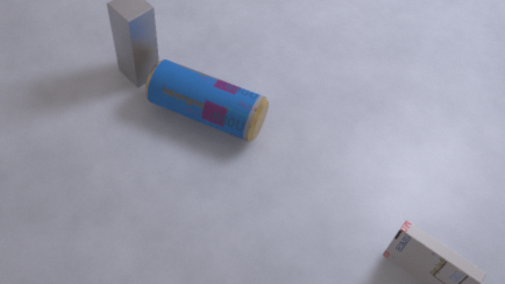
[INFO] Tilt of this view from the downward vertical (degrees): 34
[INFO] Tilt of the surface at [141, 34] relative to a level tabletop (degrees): 90
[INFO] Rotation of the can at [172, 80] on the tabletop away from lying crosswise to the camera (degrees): 23
